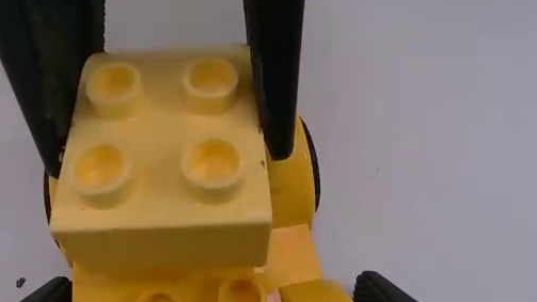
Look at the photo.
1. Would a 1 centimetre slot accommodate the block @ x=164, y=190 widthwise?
No.
